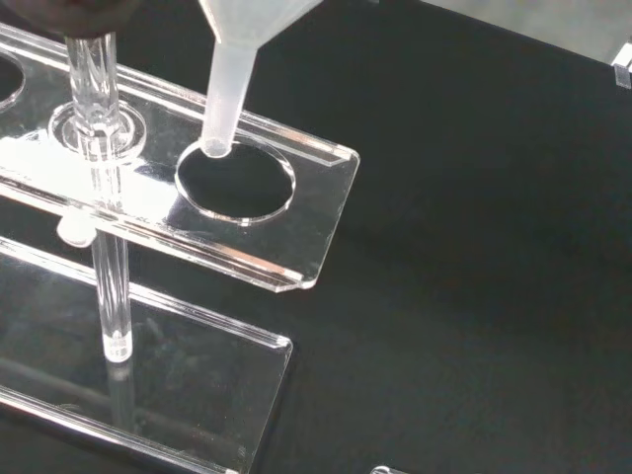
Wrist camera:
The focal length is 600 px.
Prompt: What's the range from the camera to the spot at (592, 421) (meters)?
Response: Close to 0.415 meters.

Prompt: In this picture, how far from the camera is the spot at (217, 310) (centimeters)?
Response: Close to 40.8 centimeters.

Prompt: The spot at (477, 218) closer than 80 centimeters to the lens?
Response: yes

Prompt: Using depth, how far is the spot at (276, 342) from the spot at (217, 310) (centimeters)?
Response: About 4.6 centimeters.

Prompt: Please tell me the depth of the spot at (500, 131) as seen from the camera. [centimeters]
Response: Its depth is about 60.3 centimeters.

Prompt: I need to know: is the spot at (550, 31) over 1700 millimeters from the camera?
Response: no

